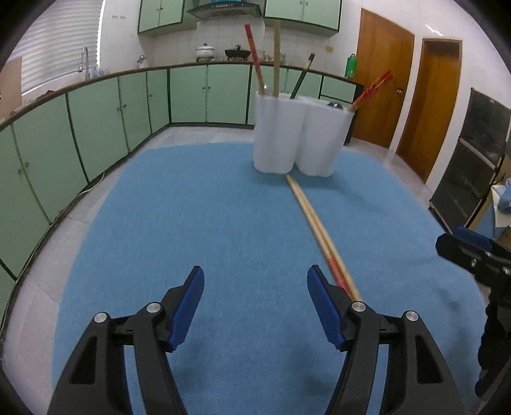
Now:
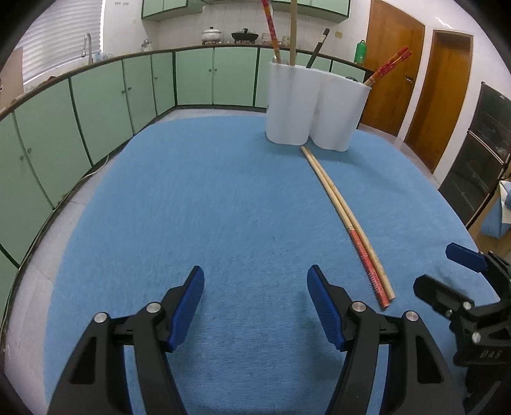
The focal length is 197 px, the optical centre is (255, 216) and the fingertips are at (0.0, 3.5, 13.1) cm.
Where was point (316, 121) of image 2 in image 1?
[301, 149]
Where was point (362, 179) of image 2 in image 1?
[346, 204]
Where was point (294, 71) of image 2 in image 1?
[278, 103]
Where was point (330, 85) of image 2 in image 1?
[313, 115]
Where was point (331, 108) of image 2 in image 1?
[314, 137]
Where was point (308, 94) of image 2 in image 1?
[292, 124]
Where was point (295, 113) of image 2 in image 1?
[280, 143]
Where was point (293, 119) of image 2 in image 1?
[279, 148]
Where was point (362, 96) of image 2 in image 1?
[345, 124]
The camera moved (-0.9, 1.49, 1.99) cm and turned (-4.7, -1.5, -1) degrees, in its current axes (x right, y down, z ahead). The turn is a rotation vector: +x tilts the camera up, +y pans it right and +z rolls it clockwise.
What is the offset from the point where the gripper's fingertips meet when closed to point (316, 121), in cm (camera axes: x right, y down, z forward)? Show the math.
Same point in image 1: (301, 149)
Lens distortion: too large to triangulate
Depth by eye: about 26.1 cm
Right of the camera: about 9.3 cm
Down from the camera: about -14.5 cm
From the fingertips = (right, down, depth) - fingertips = (9.3, -14.5, 26.1) - (0.0, 3.5, 13.1) = (9.3, -18.0, 13.0) cm
If I closed now, would that point be between the fingertips? no
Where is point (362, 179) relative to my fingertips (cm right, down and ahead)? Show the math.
Same point in image 1: (346, 204)
Lens distortion: too large to triangulate
Depth by eye: about 23.8 cm
Right of the camera: about 14.8 cm
Down from the camera: about -5.1 cm
From the fingertips = (right, down, depth) - fingertips = (14.8, -5.1, 23.8) - (0.0, 3.5, 13.1) = (14.8, -8.6, 10.7) cm
If I closed now, would that point be between the fingertips? no
